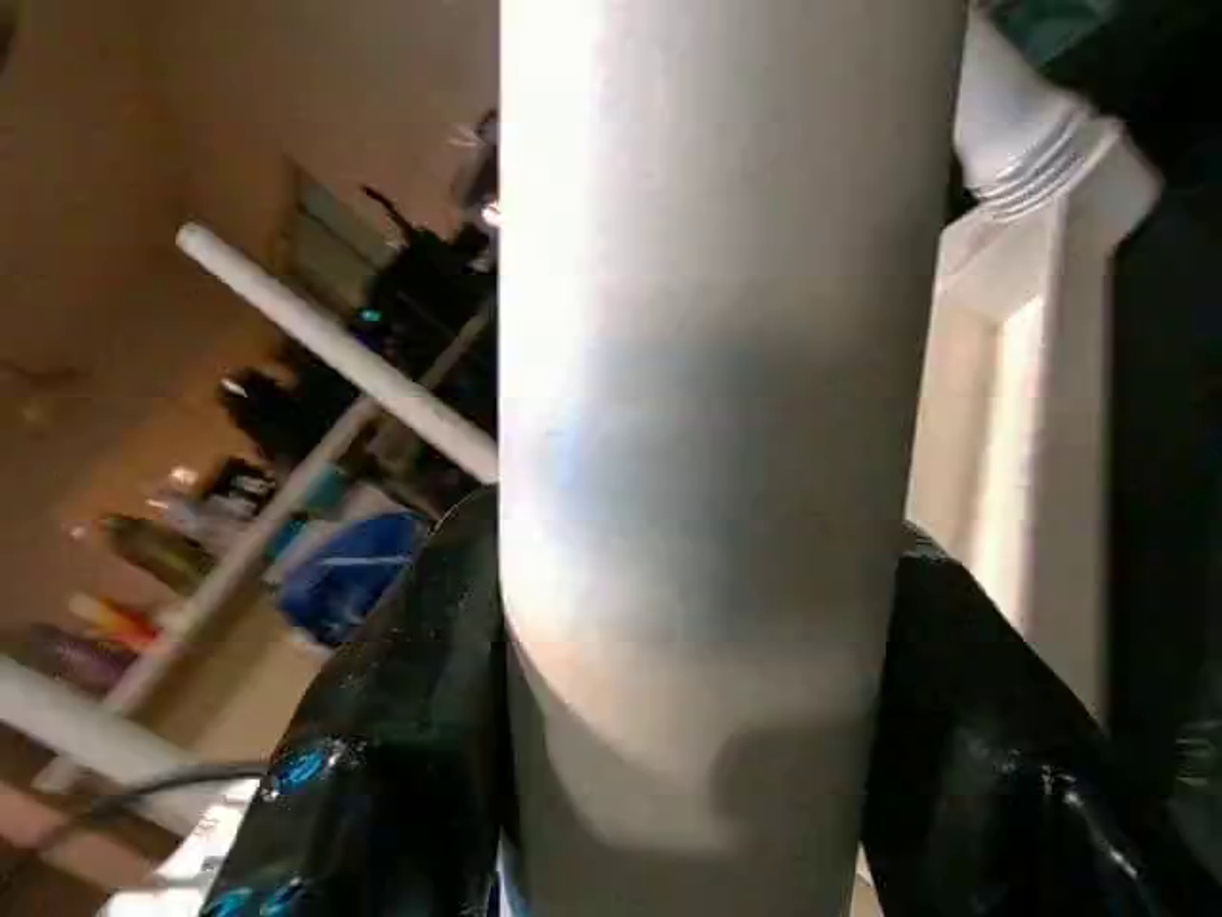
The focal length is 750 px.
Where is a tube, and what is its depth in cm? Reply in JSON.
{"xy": [722, 170], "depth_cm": 5.9}
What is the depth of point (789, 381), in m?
0.063
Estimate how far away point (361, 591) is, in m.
1.657
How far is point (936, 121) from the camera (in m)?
0.062
